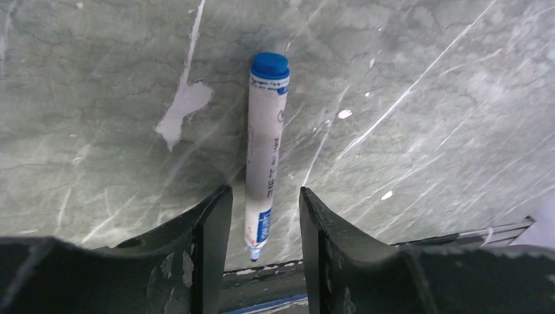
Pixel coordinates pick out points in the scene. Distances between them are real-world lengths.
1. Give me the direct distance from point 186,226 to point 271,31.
They're about 77 millimeters apart.
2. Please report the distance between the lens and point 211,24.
Roughly 98 millimeters.
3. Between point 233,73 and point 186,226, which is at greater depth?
Point 233,73 sits farther back.
